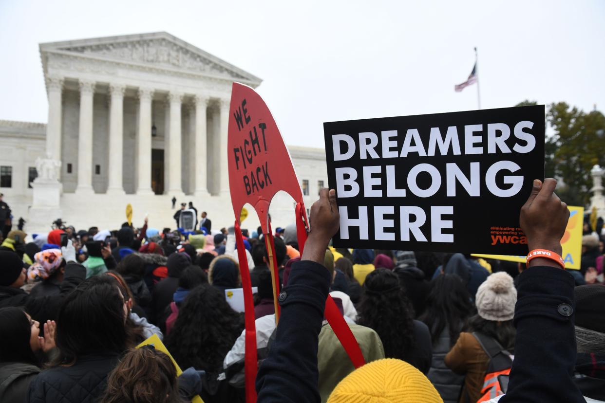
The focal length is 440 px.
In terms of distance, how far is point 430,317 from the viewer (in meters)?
4.04

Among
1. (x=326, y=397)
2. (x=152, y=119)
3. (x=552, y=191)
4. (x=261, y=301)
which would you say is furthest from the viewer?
(x=152, y=119)

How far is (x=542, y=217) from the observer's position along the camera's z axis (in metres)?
1.38

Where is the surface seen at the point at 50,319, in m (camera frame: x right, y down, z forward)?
(-1.75, 0.82, 3.04)

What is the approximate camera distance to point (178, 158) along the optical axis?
37156 millimetres

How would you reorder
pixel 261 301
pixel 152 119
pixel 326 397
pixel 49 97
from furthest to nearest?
1. pixel 152 119
2. pixel 49 97
3. pixel 261 301
4. pixel 326 397

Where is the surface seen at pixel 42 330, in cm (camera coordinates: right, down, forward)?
(-188, 93, 315)

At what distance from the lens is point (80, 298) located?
2275 mm

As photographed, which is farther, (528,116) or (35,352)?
(35,352)

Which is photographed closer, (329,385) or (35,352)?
(329,385)

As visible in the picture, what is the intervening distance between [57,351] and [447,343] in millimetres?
2996

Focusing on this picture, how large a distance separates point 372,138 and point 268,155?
2.06 ft

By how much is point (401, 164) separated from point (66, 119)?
40.3 m

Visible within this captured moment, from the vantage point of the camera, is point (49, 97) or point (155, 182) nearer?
point (49, 97)

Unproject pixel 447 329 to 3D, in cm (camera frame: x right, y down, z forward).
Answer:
(129, 113, 387)

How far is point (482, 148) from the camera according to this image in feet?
5.40

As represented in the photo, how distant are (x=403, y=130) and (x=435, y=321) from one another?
2.70 meters

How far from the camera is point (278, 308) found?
2.25 metres

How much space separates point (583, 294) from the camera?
1.76 m

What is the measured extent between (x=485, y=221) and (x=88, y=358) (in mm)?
1963

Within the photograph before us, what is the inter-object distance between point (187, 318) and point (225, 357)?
524mm

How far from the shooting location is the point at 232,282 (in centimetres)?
445

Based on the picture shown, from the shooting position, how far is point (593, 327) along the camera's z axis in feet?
5.55
